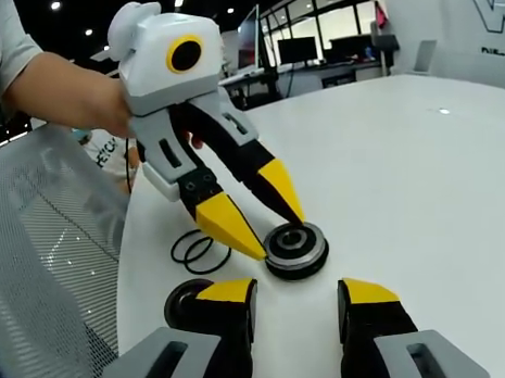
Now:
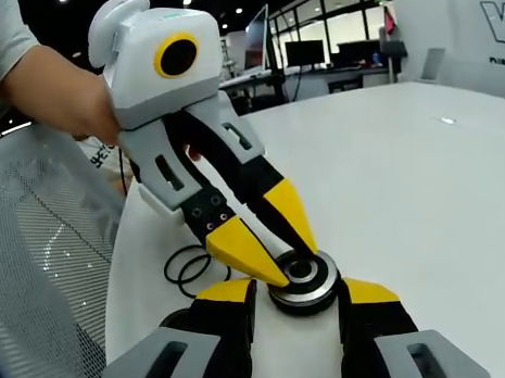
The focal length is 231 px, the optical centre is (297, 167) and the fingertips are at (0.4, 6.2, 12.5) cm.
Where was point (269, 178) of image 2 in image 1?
[262, 157]
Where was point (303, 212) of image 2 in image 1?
[293, 187]
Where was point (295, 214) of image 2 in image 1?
[286, 188]
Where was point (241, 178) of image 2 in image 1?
[238, 157]
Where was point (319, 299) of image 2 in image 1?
[308, 263]
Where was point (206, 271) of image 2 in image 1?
[209, 251]
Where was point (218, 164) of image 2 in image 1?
[218, 149]
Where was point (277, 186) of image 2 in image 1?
[269, 163]
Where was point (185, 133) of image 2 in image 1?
[187, 122]
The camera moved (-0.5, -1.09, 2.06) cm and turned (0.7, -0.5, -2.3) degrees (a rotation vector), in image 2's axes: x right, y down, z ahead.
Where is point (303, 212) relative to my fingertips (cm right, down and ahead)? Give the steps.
Match in image 1: (293, 187)
Lens distortion: small
Without the rotation = (293, 187) rotated by (-0.7, 0.5, 2.3) degrees = (294, 190)
Disparity in y = 190 − 212 = -22 px
Pixels from centre = 190 − 167 = 23 px
Depth = (focal length × move down − pixels from centre × move ahead) ÷ disparity = (231 × (-1.09) − 23 × 2.06) ÷ (-22) = (-251.79 − 47.38) ÷ (-22) = -299.17 ÷ (-22) = 13.6 cm
Right of the camera = (x − centre x) × depth ÷ focal length = (303 − 297) × 13.6 ÷ 231 = 0.4 cm
Down from the camera = (y − centre y) × depth ÷ focal length = (212 − 167) × 13.6 ÷ 231 = 2.6 cm
Offset = (right, down, depth) − fingertips = (0.4, 2.6, 13.6) − (0.4, 6.2, 12.5) = (0.0, -3.6, 1.1) cm
Between the fingers? no
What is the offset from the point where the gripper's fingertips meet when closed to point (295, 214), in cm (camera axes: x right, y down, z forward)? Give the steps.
Match in image 1: (286, 188)
Lens distortion: small
Without the rotation = (286, 188) rotated by (-0.7, 0.5, 2.3) degrees = (287, 190)
Disparity in y = 190 − 214 = -24 px
Pixels from centre = 190 − 167 = 23 px
Depth = (focal length × move down − pixels from centre × move ahead) ÷ disparity = (231 × (-1.09) − 23 × 2.06) ÷ (-24) = (-251.79 − 47.38) ÷ (-24) = -299.17 ÷ (-24) = 12.5 cm
Right of the camera = (x − centre x) × depth ÷ focal length = (295 − 297) × 12.5 ÷ 231 = -0.1 cm
Down from the camera = (y − centre y) × depth ÷ focal length = (214 − 167) × 12.5 ÷ 231 = 2.5 cm
Offset = (right, down, depth) − fingertips = (-0.1, 2.5, 12.5) − (0.4, 6.2, 12.5) = (-0.5, -3.7, 0.0) cm
Between the fingers? no
